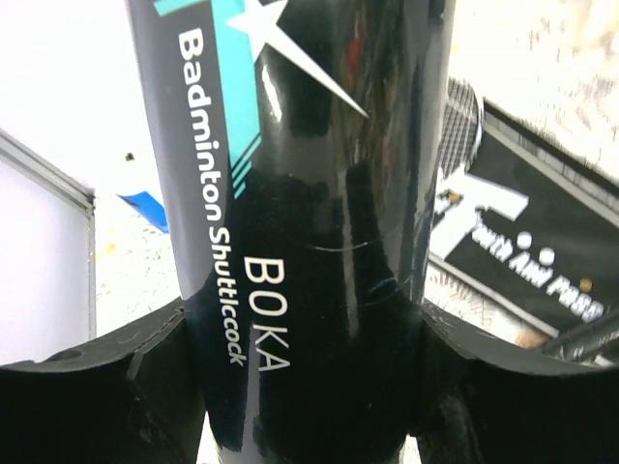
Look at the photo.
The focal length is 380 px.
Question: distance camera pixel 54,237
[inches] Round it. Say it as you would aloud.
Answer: Twenty-four inches.

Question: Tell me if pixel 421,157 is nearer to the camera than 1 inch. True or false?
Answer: False.

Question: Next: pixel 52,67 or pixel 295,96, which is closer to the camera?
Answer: Pixel 295,96.

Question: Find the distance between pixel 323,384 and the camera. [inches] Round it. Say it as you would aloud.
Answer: Three inches.

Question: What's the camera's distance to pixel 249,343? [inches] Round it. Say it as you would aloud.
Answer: Three inches.

